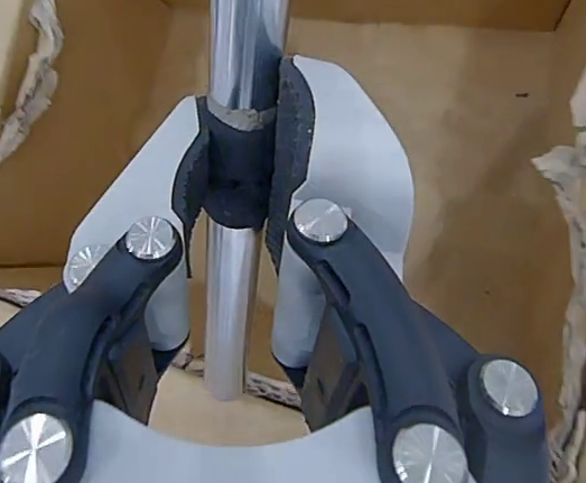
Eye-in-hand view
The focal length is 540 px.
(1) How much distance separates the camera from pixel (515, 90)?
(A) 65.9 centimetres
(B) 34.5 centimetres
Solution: B
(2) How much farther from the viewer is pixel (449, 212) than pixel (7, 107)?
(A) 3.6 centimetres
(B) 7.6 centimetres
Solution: B
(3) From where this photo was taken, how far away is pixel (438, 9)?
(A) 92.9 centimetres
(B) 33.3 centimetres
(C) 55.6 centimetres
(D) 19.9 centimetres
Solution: B
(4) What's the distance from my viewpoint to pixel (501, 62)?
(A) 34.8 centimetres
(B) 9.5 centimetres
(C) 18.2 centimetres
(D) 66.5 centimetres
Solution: A
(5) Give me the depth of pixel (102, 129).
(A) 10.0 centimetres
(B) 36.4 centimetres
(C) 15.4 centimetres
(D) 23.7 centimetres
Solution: B
